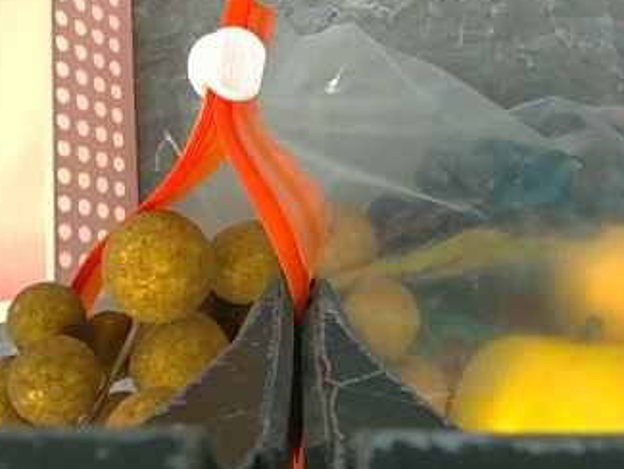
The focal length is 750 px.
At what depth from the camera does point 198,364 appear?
17.7cm

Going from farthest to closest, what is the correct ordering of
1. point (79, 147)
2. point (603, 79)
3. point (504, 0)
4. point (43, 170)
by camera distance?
point (43, 170)
point (79, 147)
point (504, 0)
point (603, 79)

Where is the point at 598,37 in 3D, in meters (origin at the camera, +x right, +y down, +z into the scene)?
(0.134, -0.092, 0.348)

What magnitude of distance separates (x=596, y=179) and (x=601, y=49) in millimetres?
65

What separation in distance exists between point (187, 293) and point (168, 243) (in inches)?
0.50

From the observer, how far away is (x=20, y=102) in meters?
0.51

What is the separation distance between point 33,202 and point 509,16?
1.057 ft

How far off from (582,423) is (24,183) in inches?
15.55

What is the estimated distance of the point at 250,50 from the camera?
0.479ft

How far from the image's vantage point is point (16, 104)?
0.51m

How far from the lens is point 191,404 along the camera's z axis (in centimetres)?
8.7

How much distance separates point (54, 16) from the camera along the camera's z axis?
39.4 cm

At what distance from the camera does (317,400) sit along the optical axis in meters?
0.09

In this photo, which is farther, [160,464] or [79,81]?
[79,81]

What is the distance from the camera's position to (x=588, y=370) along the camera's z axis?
0.813 feet

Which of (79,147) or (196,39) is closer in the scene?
(79,147)

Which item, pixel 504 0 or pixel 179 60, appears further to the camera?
pixel 179 60

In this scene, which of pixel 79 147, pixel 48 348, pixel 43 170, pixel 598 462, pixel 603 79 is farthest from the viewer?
pixel 43 170

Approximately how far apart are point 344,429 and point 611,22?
0.32m

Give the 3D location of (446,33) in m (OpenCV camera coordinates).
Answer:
(0.069, -0.103, 0.380)

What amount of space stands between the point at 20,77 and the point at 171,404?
48.0 centimetres

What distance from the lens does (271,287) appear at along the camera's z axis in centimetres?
13.9

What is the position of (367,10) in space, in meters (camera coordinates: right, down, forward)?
(0.030, -0.121, 0.401)
